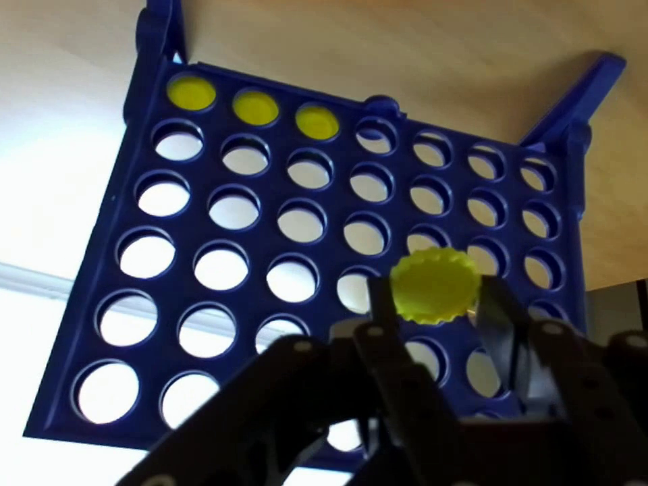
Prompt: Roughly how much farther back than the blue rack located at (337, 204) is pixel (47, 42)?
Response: 0.080 m.

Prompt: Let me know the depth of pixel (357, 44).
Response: 0.312 m.

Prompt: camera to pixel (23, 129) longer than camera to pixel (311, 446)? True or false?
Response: true

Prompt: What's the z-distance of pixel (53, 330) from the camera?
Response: 0.628 m.

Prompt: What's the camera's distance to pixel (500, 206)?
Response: 0.290 m or so.

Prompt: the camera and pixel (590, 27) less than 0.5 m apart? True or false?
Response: true

